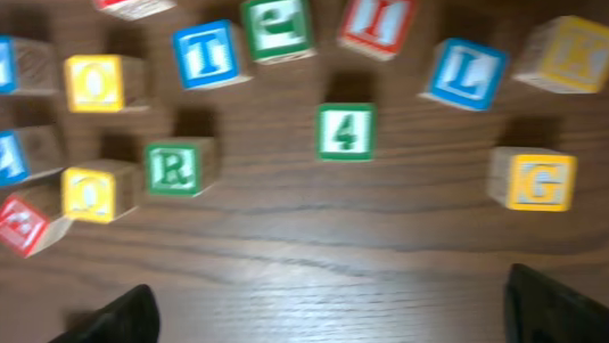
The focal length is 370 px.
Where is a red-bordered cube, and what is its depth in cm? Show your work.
Location: (380, 10)
Endpoints: (347, 8), (407, 31)
Apparent size = √((407 − 347)² + (31 − 8)²) = 64 px
True size ≈ 3.2 cm
Distance = focal length × true size ÷ apparent size = 370 × 3.2 ÷ 64 = 18.5 cm
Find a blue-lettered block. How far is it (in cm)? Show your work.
Location: (471, 64)
Endpoints: (435, 65), (497, 86)
Apparent size = √((497 − 435)² + (86 − 65)²) = 65 px
True size ≈ 3.3 cm
Distance = focal length × true size ÷ apparent size = 370 × 3.3 ÷ 65 = 18.8 cm
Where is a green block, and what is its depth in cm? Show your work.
Location: (276, 14)
Endpoints: (246, 33), (309, 22)
Apparent size = √((309 − 246)² + (33 − 22)²) = 64 px
True size ≈ 3.3 cm
Distance = focal length × true size ÷ apparent size = 370 × 3.3 ÷ 64 = 19.1 cm
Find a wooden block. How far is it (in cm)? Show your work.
Location: (532, 176)
Endpoints: (530, 209), (534, 148)
Apparent size = √((534 − 530)² + (209 − 148)²) = 61 px
True size ≈ 3.3 cm
Distance = focal length × true size ÷ apparent size = 370 × 3.3 ÷ 61 = 20.0 cm
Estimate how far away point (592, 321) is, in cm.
6.6
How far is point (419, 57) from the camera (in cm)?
21.4
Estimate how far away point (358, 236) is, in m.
0.239
